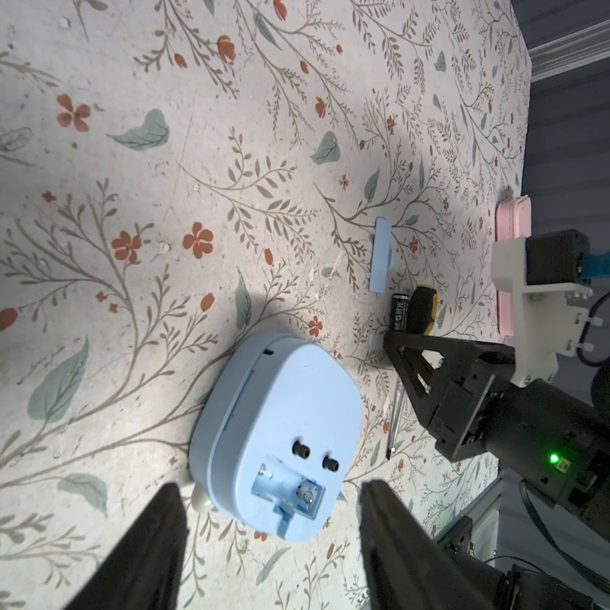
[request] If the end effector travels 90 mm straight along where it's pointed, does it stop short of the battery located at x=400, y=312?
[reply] Yes.
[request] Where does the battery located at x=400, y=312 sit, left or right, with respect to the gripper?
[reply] Right.
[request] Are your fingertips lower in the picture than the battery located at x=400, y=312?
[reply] Yes.
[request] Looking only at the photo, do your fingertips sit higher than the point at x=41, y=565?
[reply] Yes.
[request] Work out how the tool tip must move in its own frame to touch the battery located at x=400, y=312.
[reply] 114 mm to the right, 51 mm down, 199 mm forward.
